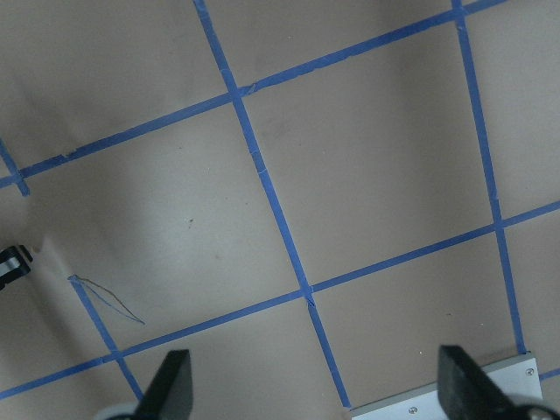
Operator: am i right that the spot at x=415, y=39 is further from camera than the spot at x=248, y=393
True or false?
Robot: false
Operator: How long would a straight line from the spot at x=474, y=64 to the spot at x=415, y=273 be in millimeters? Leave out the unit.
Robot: 240
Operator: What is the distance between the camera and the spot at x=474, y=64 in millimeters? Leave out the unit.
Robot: 420
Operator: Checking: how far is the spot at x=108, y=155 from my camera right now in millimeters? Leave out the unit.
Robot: 427
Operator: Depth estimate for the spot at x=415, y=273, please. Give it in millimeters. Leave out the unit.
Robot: 489
